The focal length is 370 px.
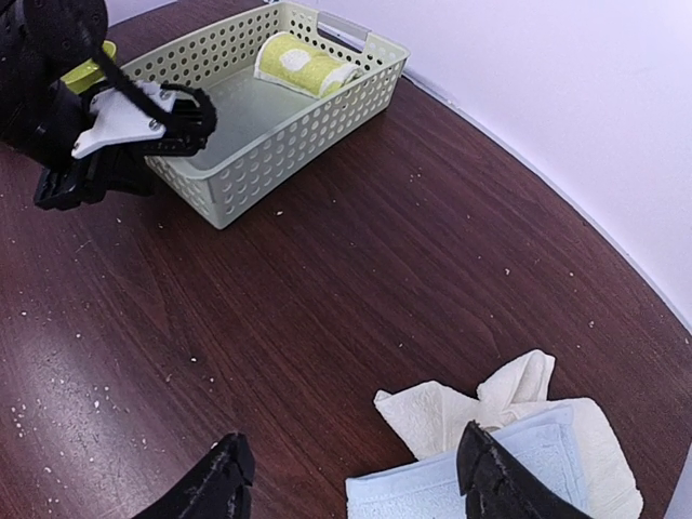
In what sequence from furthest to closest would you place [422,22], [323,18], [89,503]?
[422,22], [323,18], [89,503]

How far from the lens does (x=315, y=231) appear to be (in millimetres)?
327

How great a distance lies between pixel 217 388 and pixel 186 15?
0.65m

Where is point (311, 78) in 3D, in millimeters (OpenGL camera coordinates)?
(-45, 204, -383)

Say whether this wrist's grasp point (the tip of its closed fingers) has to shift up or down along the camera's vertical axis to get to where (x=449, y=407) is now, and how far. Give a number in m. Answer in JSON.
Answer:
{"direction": "down", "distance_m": 0.054}

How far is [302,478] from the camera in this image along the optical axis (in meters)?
0.22

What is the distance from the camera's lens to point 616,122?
1.066 feet

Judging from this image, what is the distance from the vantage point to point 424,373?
275mm

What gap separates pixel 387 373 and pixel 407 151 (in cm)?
24.5

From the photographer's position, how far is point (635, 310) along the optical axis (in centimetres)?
33.7

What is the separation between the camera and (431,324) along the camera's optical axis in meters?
0.30

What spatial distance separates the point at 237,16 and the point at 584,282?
513mm

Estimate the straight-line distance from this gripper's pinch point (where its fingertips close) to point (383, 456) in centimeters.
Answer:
17.3

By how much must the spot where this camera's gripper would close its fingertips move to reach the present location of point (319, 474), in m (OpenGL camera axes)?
(-0.024, -0.098, -0.135)

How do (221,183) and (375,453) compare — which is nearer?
(375,453)

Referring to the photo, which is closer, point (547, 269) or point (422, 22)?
point (547, 269)

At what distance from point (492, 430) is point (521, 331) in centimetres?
11.6

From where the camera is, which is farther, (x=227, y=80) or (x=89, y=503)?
(x=227, y=80)

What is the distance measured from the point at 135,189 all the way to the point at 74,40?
6.34 inches

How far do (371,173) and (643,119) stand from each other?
32.0cm

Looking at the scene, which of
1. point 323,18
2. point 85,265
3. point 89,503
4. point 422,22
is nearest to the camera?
point 89,503

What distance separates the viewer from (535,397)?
26.4 cm

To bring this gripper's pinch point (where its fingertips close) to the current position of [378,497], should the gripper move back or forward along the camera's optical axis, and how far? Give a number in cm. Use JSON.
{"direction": "forward", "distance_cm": 10.7}

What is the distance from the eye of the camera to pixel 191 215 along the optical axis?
12.47 inches

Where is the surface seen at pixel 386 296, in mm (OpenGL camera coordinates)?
(29, -33, -305)

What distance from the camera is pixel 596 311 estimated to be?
32.9cm

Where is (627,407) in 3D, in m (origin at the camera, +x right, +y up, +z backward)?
(0.280, -0.152, -0.276)
